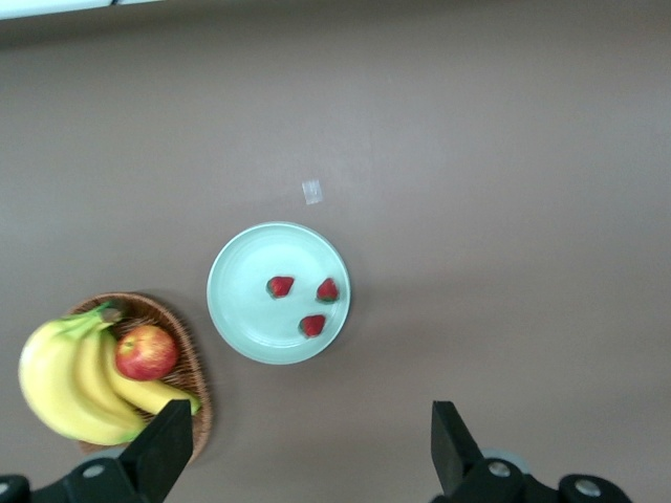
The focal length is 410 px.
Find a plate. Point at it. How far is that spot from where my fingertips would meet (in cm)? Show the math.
Where the fingertips would meet: pixel (313, 409), depth ≈ 16.4 cm
Plate: pixel (255, 322), depth ≈ 58.4 cm
Ahead = object depth - fingertip depth = 58.4 - 16.4 = 42.0 cm
Right of the fingertips ≈ -11.0 cm
Down from the fingertips ≈ 3.3 cm
Straight-line distance = sqrt(ahead^2 + right^2 + down^2) = sqrt(42.0^2 + (-11.0)^2 + 3.3^2) = 43.5 cm
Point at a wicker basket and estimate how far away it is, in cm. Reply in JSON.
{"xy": [143, 309], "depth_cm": 56.8}
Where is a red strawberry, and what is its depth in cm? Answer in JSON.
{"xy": [310, 325], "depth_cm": 56.3}
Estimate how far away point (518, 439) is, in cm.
59.5
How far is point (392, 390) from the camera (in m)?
0.594
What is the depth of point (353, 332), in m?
0.588
